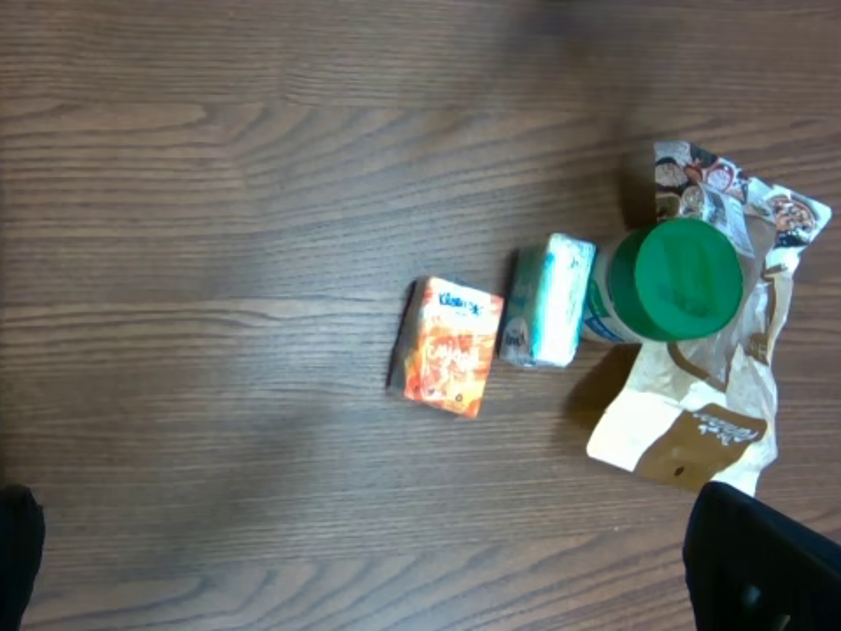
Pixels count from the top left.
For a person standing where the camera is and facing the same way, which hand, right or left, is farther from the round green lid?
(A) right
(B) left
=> B
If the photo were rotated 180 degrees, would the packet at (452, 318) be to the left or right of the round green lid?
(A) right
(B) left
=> A
